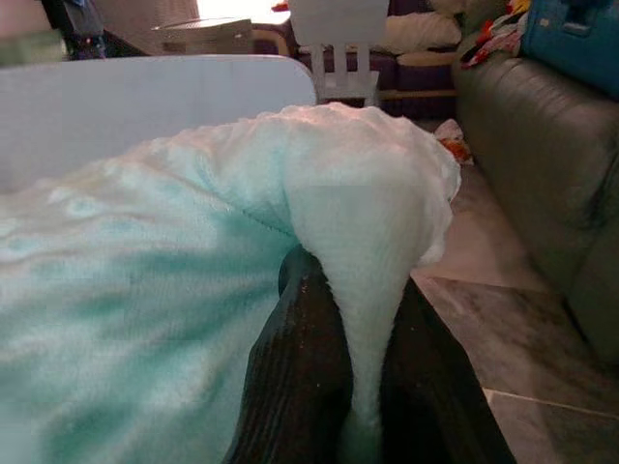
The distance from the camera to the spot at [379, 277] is six centimetres.
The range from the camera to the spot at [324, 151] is eight centimetres.
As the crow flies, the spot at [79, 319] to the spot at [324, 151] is seven centimetres.
